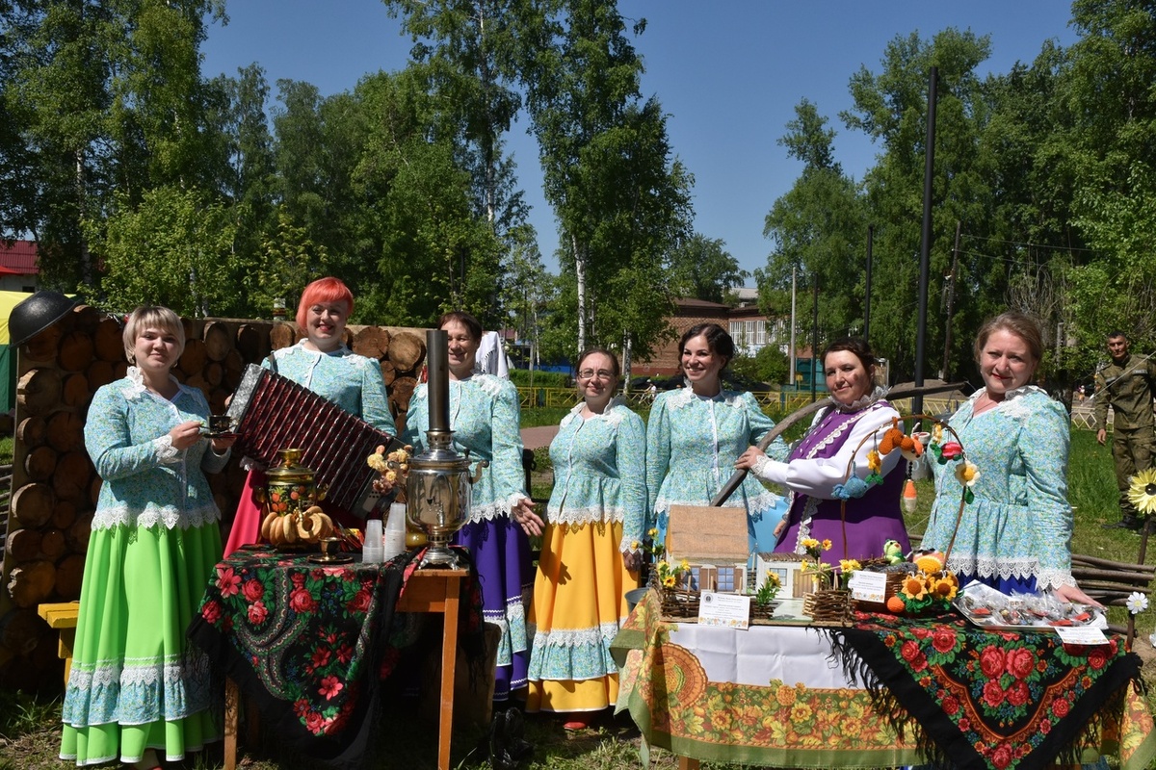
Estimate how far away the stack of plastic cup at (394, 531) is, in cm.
366.2
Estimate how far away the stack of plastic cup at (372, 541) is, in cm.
358.4
